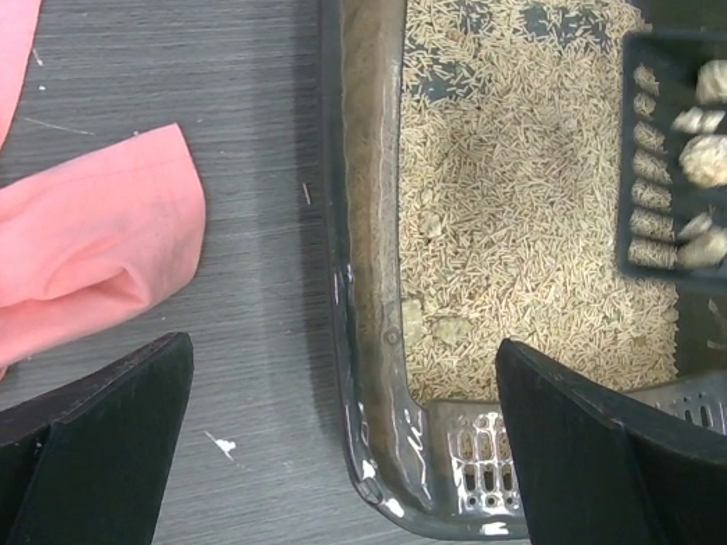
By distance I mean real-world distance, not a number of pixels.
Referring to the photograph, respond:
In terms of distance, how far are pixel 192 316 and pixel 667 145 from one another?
0.249 meters

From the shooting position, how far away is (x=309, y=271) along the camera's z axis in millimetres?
328

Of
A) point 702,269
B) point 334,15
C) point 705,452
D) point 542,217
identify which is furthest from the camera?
point 542,217

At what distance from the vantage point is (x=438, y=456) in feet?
0.850

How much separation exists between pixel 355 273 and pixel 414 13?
7.38 inches

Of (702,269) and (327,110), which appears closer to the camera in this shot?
(702,269)

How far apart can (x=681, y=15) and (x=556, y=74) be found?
0.086m

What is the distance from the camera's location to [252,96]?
0.324 m

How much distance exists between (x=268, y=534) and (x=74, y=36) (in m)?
0.308

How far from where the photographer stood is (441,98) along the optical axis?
1.129 ft

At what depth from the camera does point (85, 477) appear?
87 mm

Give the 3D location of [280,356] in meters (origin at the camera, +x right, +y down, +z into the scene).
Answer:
(-0.050, 0.050, 0.322)

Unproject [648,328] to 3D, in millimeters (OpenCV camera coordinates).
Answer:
(188, 37, 361)

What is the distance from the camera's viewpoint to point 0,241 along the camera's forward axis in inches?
10.39

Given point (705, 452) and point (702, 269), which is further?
point (702, 269)

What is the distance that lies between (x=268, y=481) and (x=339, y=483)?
4.3 cm

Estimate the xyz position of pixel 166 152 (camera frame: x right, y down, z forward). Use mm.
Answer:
(-112, -68, 307)

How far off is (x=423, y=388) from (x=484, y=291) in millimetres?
68

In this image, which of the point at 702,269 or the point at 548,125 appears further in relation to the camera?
the point at 548,125

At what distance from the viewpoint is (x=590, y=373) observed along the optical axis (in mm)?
352

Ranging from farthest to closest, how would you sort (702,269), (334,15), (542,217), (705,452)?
(542,217) → (334,15) → (702,269) → (705,452)

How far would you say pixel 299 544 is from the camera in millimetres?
321

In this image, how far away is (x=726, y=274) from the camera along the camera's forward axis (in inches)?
8.24
